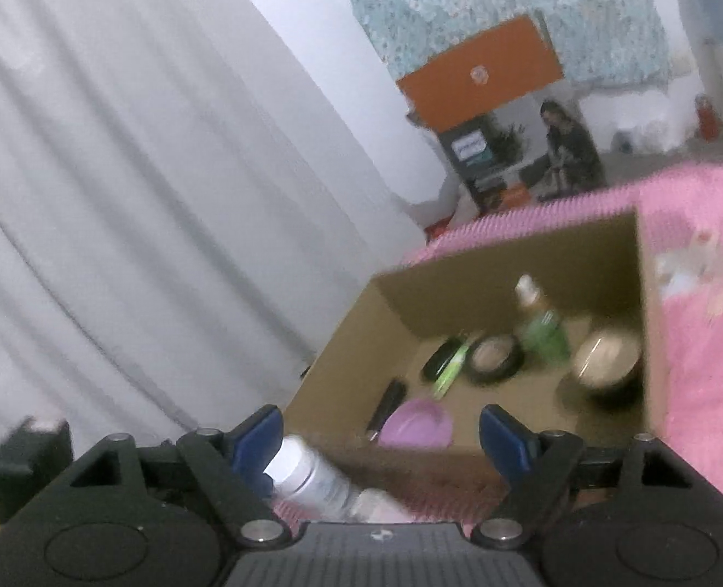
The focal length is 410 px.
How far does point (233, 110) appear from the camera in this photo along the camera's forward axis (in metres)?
1.337

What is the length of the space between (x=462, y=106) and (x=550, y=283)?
85.4 centimetres

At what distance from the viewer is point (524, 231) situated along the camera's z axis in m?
0.516

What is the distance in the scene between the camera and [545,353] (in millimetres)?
333

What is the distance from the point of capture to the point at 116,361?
3.283 ft

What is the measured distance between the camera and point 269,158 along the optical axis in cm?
142.6

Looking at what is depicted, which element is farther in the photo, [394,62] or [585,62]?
[394,62]

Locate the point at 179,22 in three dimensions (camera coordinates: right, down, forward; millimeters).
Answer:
(-693, -1022, 1169)

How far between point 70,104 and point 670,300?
58.49 inches

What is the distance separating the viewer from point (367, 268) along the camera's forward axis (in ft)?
5.305

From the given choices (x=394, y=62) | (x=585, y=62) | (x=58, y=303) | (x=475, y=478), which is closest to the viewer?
(x=475, y=478)

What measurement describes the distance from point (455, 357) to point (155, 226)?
1070 mm

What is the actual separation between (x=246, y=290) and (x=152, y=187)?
472 mm

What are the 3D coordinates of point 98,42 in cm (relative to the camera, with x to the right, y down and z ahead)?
(-90.3, -85.8, 97.0)

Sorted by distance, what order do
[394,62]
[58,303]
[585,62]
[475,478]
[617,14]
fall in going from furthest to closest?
[394,62], [585,62], [617,14], [58,303], [475,478]

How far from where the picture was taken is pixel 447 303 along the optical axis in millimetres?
440

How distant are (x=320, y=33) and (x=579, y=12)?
3.344ft

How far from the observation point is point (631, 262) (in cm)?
29.3

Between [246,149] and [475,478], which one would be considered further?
[246,149]

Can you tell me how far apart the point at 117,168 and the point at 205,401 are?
2.572 feet

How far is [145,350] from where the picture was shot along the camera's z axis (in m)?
1.073

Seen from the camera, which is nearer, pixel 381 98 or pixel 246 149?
pixel 246 149

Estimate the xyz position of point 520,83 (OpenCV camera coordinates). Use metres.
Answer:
(0.416, -0.571, 0.935)
